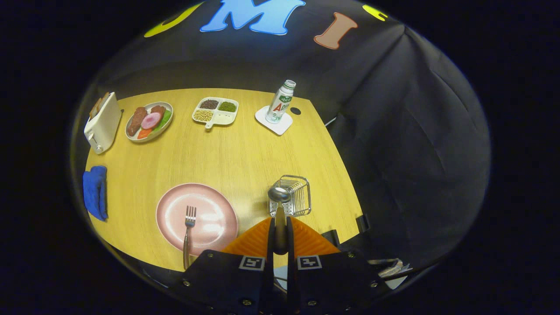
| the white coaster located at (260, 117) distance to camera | 21.3 inches |
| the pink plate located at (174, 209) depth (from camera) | 9.3 inches |
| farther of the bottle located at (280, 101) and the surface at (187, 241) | the bottle located at (280, 101) |
